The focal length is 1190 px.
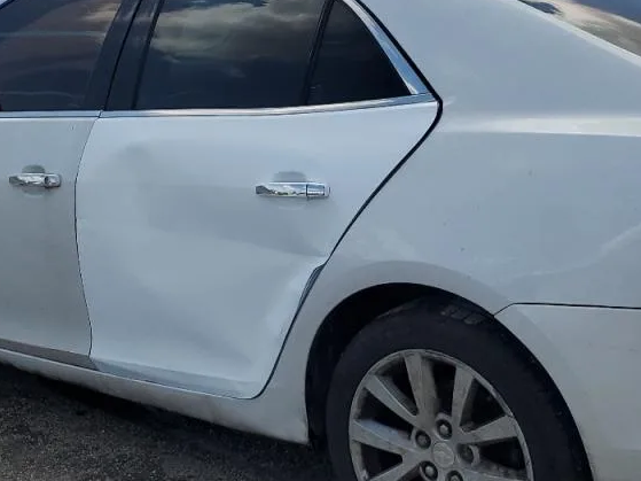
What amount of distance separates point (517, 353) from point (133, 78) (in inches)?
63.0

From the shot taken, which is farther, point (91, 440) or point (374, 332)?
point (91, 440)

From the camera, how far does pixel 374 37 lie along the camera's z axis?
3.12 meters

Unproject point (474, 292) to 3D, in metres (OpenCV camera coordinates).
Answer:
(0.35, 0.12, 2.69)

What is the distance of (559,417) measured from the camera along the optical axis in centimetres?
266

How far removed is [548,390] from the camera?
2660 mm

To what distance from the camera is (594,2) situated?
10.2ft

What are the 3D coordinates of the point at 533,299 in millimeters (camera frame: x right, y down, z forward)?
(473, 130, 2597)

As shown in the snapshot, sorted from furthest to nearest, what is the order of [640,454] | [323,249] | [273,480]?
[273,480]
[323,249]
[640,454]

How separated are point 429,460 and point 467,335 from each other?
40cm

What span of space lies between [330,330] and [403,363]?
27cm

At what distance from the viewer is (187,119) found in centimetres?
346

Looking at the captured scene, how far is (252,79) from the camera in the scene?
11.1 feet

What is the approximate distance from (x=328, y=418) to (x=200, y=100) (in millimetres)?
1006

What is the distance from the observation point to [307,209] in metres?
3.06

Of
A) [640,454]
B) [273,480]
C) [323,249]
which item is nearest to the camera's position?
[640,454]

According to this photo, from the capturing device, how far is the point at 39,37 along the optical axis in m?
4.06

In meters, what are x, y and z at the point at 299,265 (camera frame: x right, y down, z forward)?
(-0.05, 0.07, 3.09)

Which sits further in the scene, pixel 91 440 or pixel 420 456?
pixel 91 440

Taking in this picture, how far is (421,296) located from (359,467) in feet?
1.70

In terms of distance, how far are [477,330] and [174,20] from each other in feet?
4.95

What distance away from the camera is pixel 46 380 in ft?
15.7

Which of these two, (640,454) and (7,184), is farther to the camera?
(7,184)
